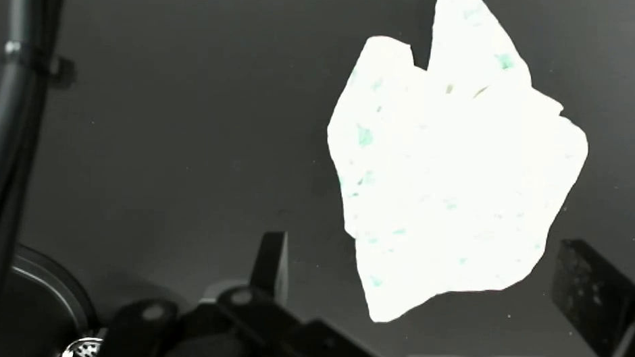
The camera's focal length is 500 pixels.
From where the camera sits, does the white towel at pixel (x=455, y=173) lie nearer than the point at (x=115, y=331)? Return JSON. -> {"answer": false}
